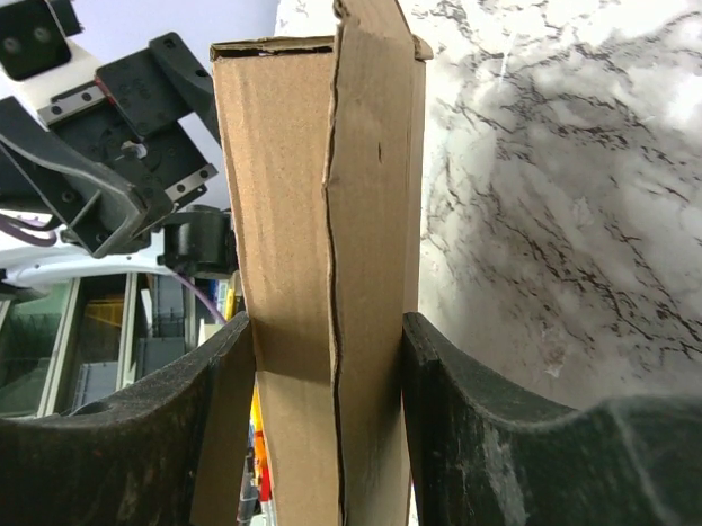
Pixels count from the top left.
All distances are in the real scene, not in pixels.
1. Could you work out the distance between the spot at pixel x=289, y=27 and the spot at pixel x=632, y=411?
Approximately 628mm
2. Which of these two is further from the camera: the spot at pixel x=632, y=411, the spot at pixel x=632, y=171?
The spot at pixel x=632, y=171
3. In terms of distance from the camera, by what margin does the spot at pixel x=142, y=370 exceed the spot at pixel x=461, y=442?
Approximately 2180mm
